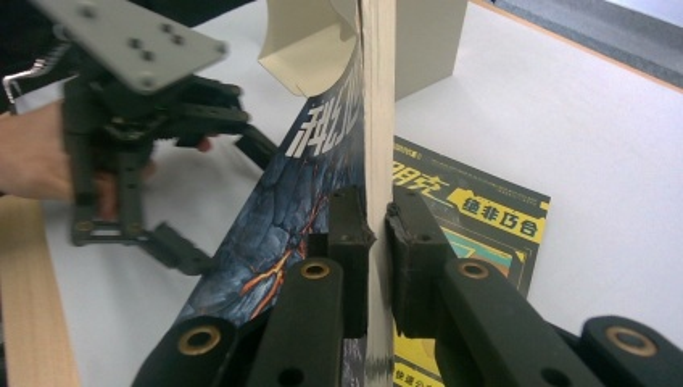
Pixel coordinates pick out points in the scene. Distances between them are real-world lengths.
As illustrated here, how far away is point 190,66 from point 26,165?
12.3 cm

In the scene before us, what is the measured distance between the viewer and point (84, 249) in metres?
0.266

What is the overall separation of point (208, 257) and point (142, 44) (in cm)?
11.9

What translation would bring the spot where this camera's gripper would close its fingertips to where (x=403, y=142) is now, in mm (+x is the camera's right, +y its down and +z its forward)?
(45, -50, 191)

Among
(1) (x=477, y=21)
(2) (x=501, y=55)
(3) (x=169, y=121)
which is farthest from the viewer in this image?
(1) (x=477, y=21)

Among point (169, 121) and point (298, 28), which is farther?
point (298, 28)

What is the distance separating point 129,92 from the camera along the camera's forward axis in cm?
19.4

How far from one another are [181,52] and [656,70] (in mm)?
1736

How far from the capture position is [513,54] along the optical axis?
0.367 m

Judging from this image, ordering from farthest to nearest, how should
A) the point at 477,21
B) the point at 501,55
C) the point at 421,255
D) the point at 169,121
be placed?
the point at 477,21 > the point at 501,55 > the point at 169,121 > the point at 421,255

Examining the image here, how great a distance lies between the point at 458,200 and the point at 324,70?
204mm

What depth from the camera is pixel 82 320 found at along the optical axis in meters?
0.233

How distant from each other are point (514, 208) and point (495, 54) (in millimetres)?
199

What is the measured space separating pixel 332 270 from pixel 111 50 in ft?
0.552

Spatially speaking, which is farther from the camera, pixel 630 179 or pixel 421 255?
pixel 630 179

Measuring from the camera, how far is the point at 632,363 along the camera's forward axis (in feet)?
0.162

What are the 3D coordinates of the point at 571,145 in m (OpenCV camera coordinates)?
(0.191, -0.039, 0.288)

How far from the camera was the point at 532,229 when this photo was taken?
0.245 m

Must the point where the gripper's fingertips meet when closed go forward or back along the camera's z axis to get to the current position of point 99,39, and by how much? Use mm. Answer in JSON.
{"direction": "forward", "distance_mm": 53}

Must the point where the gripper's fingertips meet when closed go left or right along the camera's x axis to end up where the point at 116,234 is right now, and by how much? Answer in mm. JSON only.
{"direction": "left", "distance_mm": 127}

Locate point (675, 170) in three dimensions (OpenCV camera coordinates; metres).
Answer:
(0.256, -0.018, 0.266)

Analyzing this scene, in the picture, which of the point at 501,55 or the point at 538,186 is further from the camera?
the point at 501,55

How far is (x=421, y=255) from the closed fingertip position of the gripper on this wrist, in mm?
38

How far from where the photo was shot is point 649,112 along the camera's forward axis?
30.3cm

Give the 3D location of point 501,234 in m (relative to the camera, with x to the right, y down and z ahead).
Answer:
(0.113, 0.029, 0.244)

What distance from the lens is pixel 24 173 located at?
0.699 feet

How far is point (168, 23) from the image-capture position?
185 mm
